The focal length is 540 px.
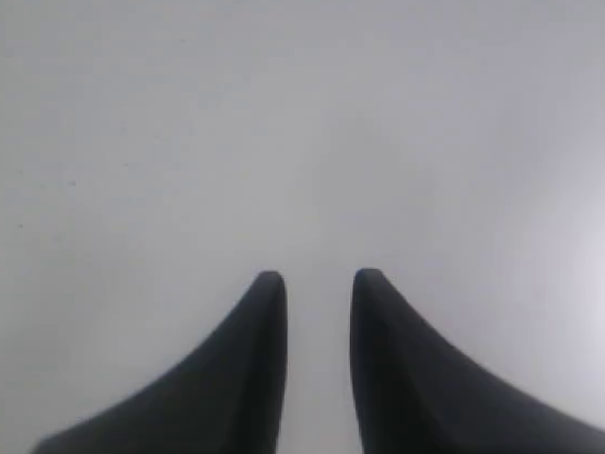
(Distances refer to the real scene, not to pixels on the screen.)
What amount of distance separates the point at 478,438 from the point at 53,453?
4.2cm

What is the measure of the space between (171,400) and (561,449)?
0.144 feet

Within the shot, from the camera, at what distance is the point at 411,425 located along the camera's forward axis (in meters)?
0.07

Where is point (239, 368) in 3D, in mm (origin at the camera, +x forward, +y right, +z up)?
(78, -9, -20)

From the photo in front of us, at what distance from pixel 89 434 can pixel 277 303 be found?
0.05 metres

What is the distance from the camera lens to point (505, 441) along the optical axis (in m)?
0.06

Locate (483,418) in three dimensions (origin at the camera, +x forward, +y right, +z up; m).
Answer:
(0.062, 0.020, -0.021)

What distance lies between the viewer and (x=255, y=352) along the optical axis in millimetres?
85

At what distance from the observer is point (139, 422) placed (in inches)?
2.45

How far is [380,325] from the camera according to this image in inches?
3.75

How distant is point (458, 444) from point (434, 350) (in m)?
0.03

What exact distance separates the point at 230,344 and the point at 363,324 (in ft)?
0.10

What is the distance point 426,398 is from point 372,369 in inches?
1.22

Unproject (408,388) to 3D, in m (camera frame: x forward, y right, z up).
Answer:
(0.075, 0.014, -0.022)

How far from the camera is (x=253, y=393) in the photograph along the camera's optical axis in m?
0.08

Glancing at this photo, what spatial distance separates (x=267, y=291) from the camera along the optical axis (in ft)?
0.34

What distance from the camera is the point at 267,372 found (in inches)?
3.67

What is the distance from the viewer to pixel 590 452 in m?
0.05
